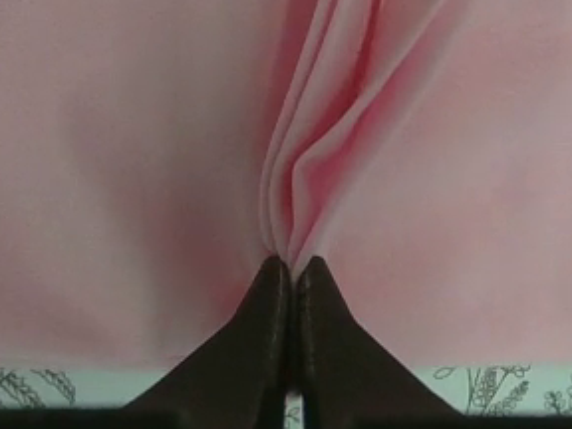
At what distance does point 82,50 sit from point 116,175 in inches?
0.99

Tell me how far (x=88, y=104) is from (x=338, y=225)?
0.188ft

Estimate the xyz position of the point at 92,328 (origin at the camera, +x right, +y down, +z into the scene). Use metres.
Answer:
(-0.039, 0.023, 0.161)

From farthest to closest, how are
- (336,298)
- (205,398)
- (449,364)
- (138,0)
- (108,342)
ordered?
(449,364)
(108,342)
(138,0)
(336,298)
(205,398)

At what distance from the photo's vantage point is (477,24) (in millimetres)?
157

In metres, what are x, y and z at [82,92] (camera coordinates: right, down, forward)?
(-0.038, -0.023, 0.145)

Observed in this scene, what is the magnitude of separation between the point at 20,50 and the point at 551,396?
0.154 metres

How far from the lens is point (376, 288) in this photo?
175 millimetres

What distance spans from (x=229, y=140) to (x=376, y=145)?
2.9cm

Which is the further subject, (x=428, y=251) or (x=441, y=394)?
(x=441, y=394)

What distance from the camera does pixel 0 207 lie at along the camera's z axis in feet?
0.485

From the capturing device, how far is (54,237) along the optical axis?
6.00 inches

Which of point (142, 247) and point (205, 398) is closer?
point (205, 398)

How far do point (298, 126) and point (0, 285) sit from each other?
65mm

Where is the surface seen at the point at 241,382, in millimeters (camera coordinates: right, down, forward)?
(-5, 18, 85)

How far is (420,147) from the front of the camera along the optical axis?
0.537ft

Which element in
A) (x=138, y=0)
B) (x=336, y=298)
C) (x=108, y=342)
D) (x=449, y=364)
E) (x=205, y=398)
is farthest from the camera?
(x=449, y=364)

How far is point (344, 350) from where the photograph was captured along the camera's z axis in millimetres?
94

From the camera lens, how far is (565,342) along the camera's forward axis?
195mm

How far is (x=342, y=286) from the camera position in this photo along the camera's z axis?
17.3 centimetres

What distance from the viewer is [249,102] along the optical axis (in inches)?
6.01

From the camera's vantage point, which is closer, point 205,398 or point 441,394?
point 205,398
